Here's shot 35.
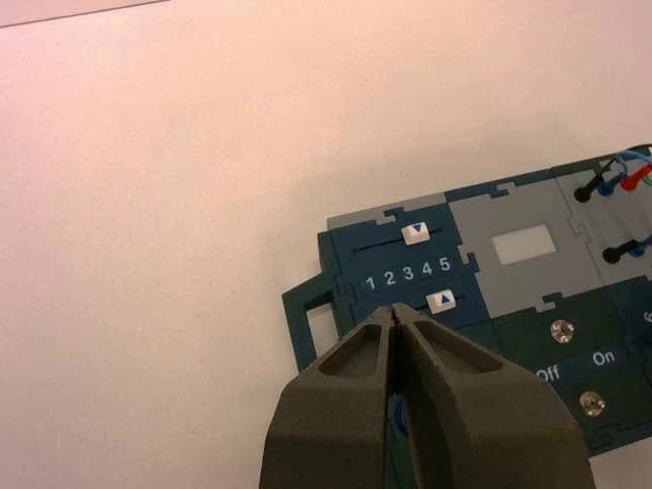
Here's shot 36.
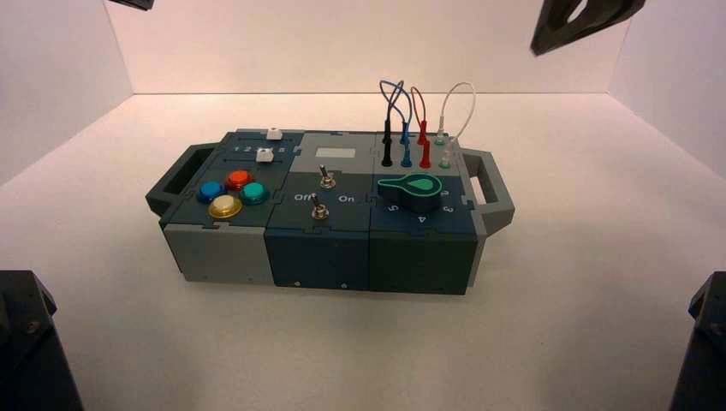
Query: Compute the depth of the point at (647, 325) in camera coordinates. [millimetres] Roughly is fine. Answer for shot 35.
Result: 317
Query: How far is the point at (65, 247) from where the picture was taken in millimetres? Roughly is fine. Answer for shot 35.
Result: 442
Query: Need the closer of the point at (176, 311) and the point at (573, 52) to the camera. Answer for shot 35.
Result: point at (176, 311)
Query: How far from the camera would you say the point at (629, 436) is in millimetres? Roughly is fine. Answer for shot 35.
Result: 293
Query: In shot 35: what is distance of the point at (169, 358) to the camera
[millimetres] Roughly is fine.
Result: 404
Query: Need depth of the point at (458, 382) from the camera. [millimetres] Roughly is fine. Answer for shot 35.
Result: 82
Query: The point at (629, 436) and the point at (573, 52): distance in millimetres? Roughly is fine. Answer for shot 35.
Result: 445
